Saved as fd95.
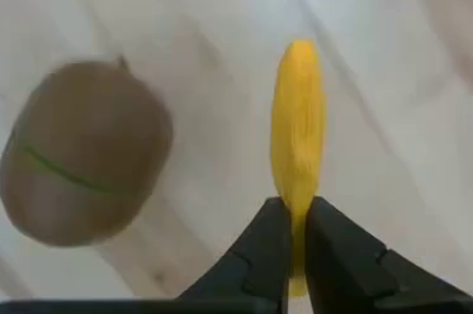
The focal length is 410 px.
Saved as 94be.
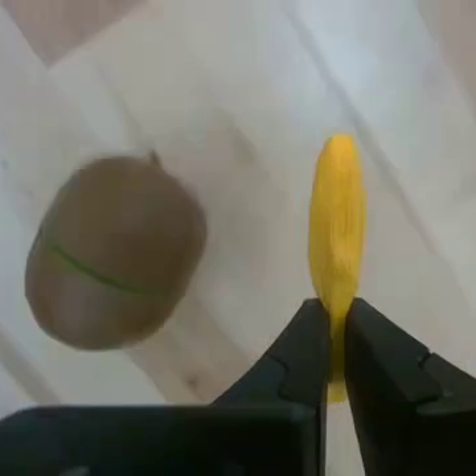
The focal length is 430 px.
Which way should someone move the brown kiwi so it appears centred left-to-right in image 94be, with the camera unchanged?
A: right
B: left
A
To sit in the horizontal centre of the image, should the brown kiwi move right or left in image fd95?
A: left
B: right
B
